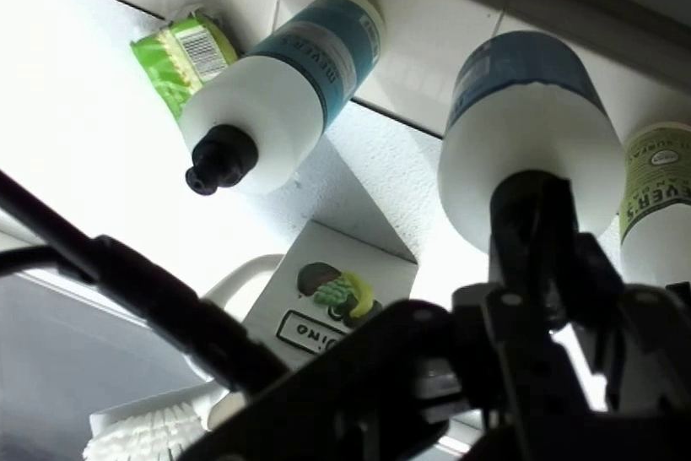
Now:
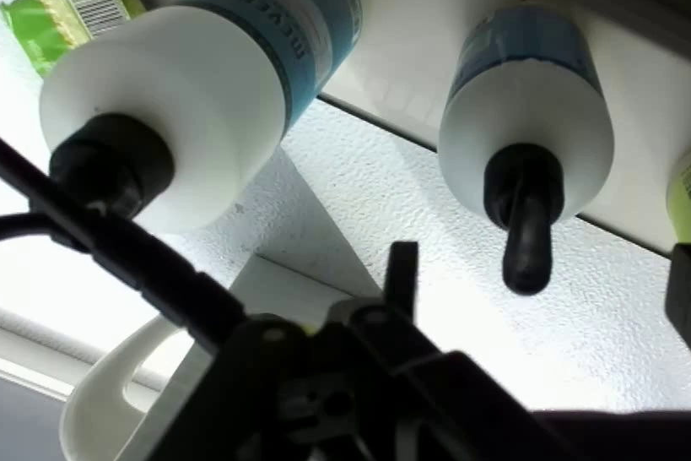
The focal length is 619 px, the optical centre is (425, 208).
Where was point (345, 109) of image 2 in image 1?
[372, 108]
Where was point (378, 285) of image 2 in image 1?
[404, 244]
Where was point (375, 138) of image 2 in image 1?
[396, 130]
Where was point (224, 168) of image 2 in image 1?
[286, 155]
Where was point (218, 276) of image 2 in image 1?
[284, 237]
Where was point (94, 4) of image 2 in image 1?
[195, 41]
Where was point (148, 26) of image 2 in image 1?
[239, 71]
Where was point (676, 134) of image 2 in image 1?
[620, 121]
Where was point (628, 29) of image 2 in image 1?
[576, 44]
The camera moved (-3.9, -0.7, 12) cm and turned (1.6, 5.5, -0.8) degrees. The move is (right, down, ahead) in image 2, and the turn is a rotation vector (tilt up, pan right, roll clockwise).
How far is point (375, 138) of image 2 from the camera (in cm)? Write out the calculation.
Match in image 1: (396, 130)
Lens distortion: small
Without the rotation = (396, 130) rotated by (-1.6, -5.5, 0.8) degrees = (337, 146)
Parallax in x = 337 - 375 = -38 px
Pixels from centre = 337 - 425 = -88 px
Depth = (focal length × move right - pixels from centre × move ahead) / parallax = (619 × (-3.9) - (-88) × 12) / (-38) = (-2414.1 - (-1056)) / (-38) = -1358.1 / (-38) = 35.7 cm
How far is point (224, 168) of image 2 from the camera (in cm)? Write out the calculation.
Match in image 1: (286, 155)
Lens distortion: small
Without the rotation = (286, 155) rotated by (-1.6, -5.5, 0.8) degrees = (223, 169)
Parallax in x = 223 - 224 = -1 px, too small to triangulate
Estimated depth ≈ 18.4 cm
